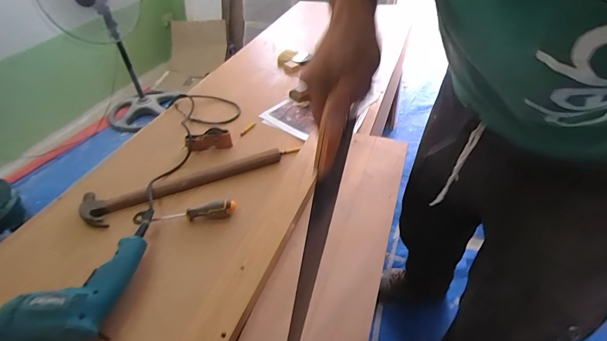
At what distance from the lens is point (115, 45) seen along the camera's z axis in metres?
2.03

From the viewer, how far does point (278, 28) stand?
4.928ft

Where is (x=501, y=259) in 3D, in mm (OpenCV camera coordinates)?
(283, 127, 460)

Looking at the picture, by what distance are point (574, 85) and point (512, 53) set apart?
45 mm

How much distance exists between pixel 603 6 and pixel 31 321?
0.64 meters

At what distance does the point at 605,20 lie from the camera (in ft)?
0.47

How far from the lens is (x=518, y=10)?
0.18 m

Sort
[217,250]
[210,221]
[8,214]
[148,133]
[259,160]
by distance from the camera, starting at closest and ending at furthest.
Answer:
[217,250], [210,221], [259,160], [148,133], [8,214]

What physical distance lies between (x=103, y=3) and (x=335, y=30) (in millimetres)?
1966

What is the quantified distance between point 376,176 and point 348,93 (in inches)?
14.76

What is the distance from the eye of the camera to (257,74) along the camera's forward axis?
111.4 cm

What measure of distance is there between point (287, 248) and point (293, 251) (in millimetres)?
13

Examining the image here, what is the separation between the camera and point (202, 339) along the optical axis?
1.449 ft

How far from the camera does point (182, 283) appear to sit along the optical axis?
52.9 centimetres

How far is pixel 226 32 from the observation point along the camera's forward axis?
2.55 meters

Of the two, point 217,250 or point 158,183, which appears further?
point 158,183

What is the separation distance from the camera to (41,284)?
62.7cm

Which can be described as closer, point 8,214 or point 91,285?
point 91,285

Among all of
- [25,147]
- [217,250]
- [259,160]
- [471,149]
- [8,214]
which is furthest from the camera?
[25,147]

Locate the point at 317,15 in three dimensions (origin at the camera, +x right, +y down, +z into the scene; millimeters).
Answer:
(72, -790, 1638)

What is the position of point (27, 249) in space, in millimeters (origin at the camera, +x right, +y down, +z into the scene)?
(-528, 151, 617)

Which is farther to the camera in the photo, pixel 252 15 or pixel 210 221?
pixel 252 15

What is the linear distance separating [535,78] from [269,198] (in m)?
0.50
